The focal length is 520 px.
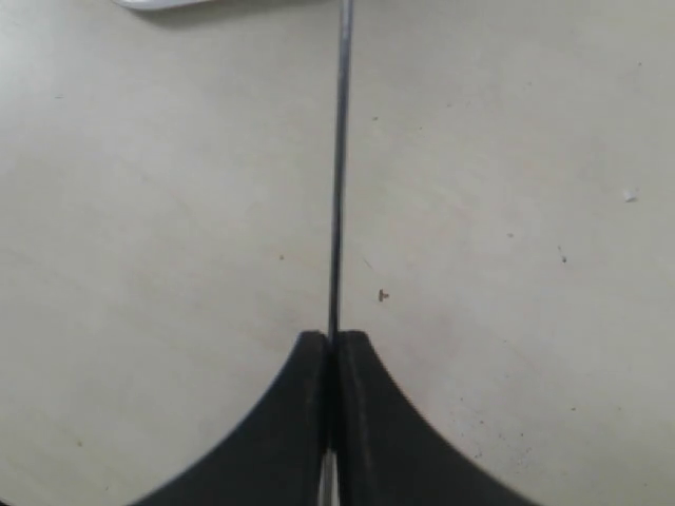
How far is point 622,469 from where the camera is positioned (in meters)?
0.20

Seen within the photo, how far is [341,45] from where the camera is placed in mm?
218

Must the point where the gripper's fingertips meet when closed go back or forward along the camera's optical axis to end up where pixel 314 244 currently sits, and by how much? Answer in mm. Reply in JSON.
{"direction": "forward", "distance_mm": 95}

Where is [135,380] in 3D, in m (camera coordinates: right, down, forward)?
(-0.084, 0.062, 0.220)

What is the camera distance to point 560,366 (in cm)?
20.1

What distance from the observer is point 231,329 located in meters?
0.22

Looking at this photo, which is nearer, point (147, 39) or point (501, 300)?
point (501, 300)

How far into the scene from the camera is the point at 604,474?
19.7 cm

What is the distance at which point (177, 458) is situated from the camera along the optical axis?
8.51 inches

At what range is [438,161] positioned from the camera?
211 millimetres

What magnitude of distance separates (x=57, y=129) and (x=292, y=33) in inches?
4.39

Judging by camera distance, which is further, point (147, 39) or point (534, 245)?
point (147, 39)

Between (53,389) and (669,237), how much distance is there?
257mm

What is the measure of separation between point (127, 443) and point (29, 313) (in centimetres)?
7.0

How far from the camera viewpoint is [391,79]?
0.22m

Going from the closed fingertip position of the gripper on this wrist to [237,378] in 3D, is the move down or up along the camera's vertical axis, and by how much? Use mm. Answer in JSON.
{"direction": "down", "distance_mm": 29}

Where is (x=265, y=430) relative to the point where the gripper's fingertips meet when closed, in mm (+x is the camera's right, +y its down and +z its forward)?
(-10, -3, -44)

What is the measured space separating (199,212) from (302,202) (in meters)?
0.04

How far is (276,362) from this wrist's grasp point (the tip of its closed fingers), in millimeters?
99

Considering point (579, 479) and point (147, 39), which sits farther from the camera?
point (147, 39)

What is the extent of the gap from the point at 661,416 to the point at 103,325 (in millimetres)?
224

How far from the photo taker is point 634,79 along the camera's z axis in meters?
0.20

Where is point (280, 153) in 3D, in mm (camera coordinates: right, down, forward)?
(-24, -33, 219)

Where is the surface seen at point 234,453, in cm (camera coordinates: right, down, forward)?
(-1.4, 3.0, 7.0)

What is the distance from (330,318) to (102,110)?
0.441ft
